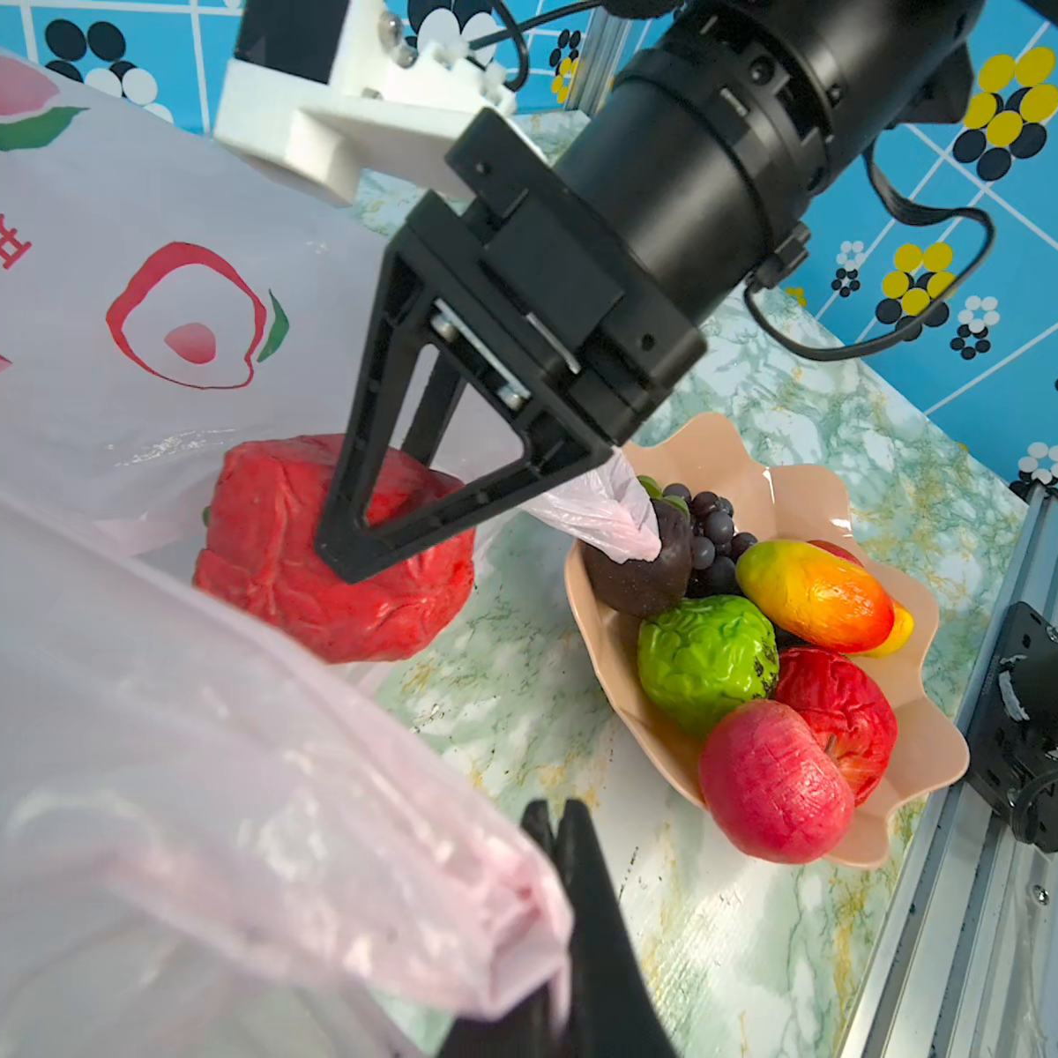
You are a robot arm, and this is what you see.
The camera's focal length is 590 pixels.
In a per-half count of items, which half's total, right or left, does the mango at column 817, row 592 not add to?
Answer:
left
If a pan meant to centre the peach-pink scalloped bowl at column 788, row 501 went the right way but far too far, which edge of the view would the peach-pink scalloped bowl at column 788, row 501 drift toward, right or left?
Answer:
left
